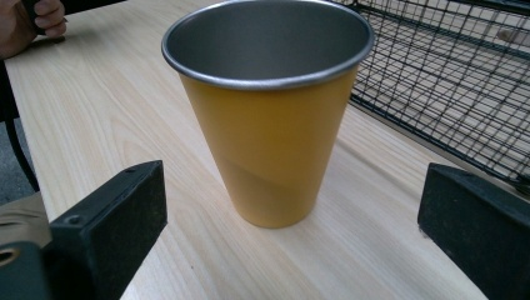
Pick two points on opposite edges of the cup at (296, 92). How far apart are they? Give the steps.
Actual span ≈ 6.8 cm
Opposite edges: (205, 136), (358, 64)
Apparent span = sqrt((358 - 205)^2 + (136 - 64)^2) = 169 px
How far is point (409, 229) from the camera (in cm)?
16.8
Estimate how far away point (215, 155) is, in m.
0.135
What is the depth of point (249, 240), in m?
0.167
